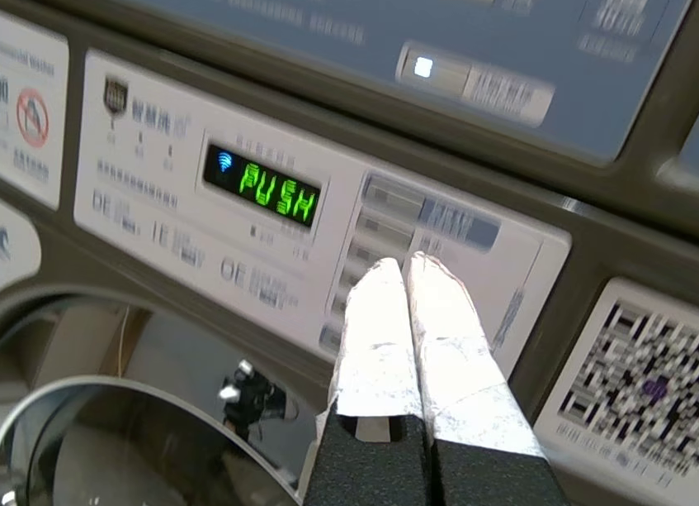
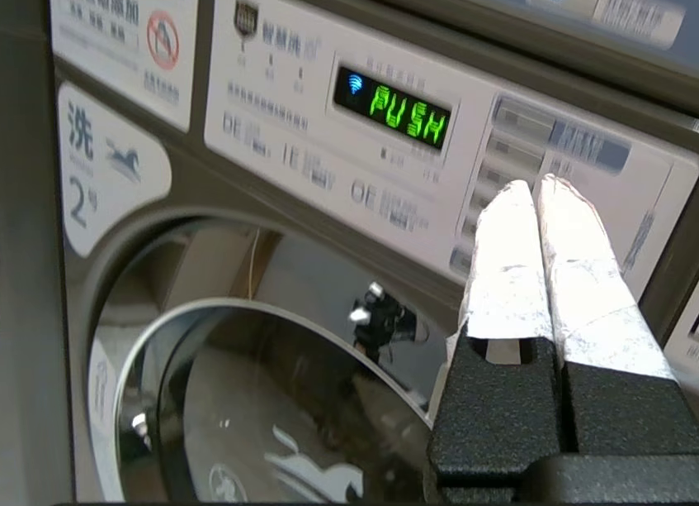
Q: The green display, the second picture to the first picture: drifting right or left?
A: left
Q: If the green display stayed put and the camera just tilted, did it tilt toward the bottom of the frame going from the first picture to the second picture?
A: yes
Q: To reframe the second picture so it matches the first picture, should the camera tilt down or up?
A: up
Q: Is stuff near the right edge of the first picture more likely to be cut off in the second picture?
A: yes
